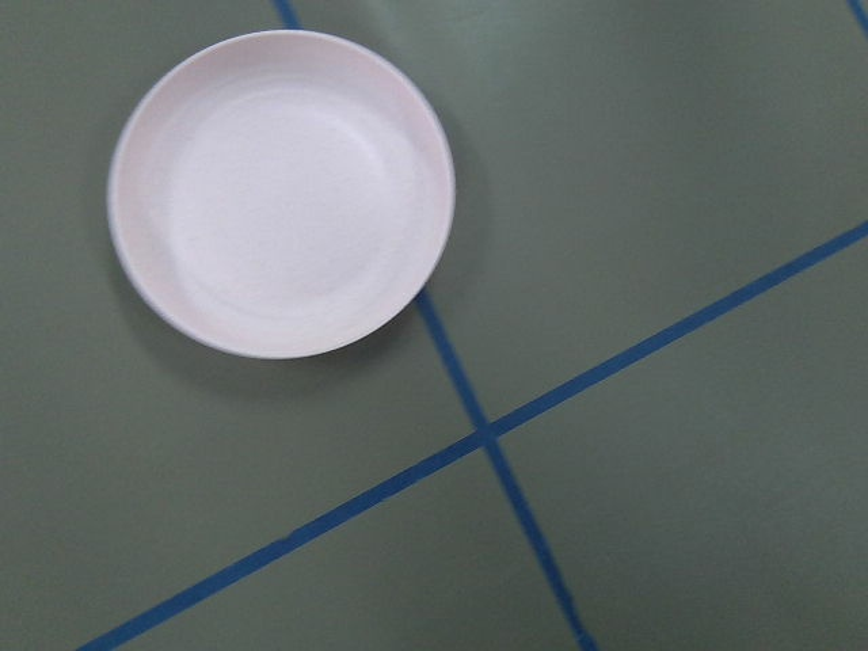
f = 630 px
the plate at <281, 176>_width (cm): 20.8
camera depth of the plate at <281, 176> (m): 0.403
